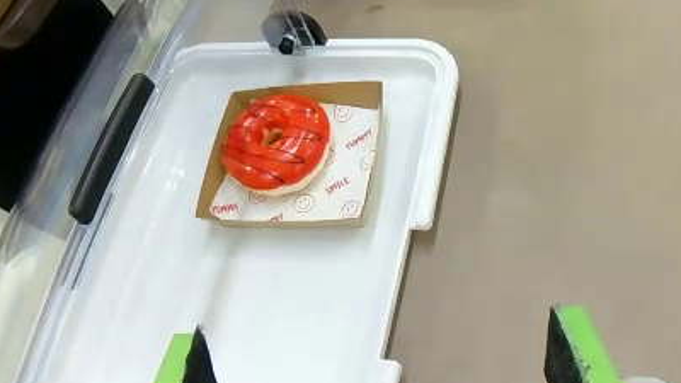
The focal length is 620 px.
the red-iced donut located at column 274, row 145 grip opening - 3 in
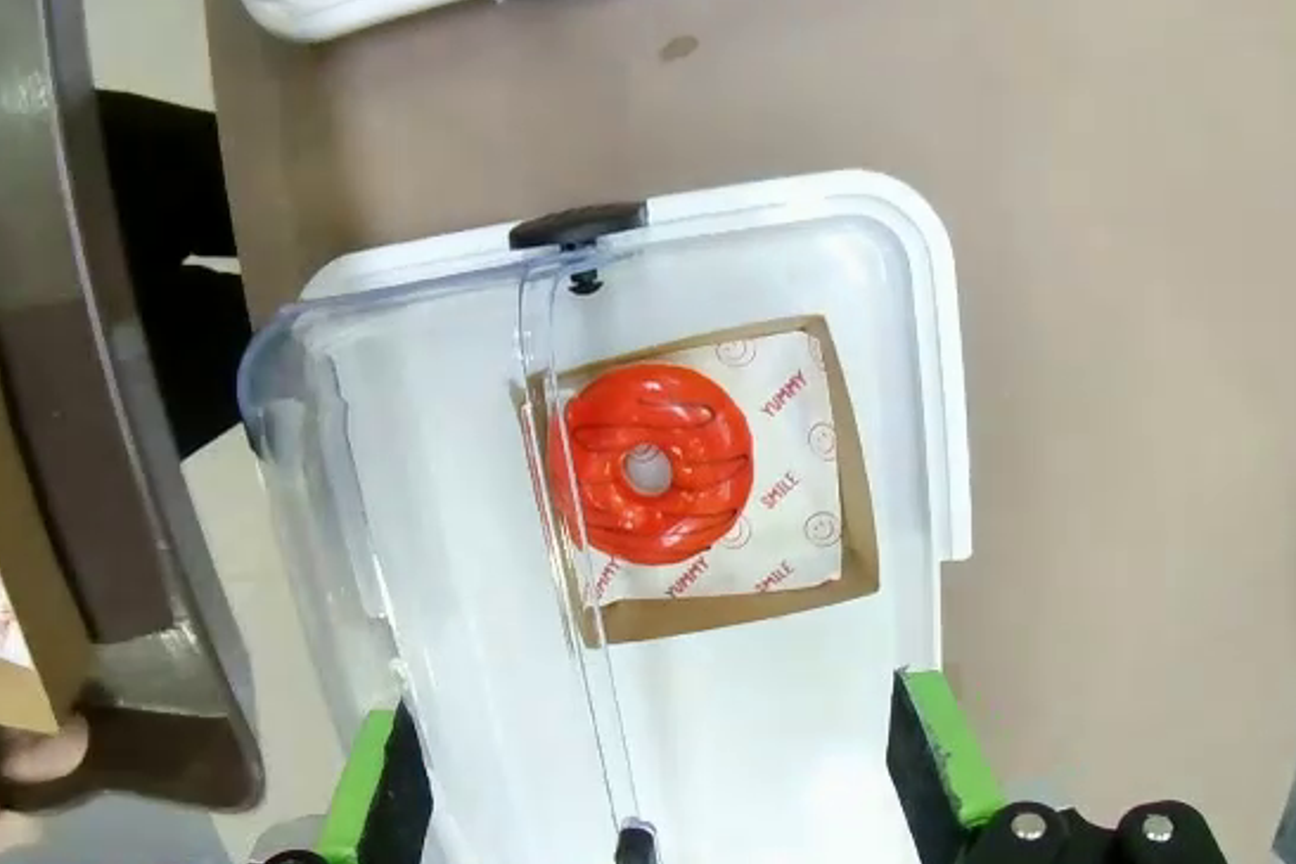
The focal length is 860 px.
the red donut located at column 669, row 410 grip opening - 4 in
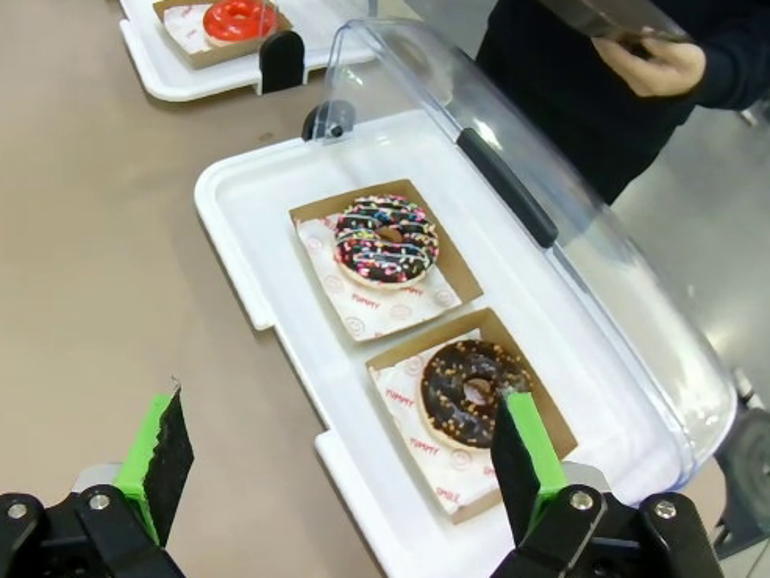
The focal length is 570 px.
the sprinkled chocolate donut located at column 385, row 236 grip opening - 4 in
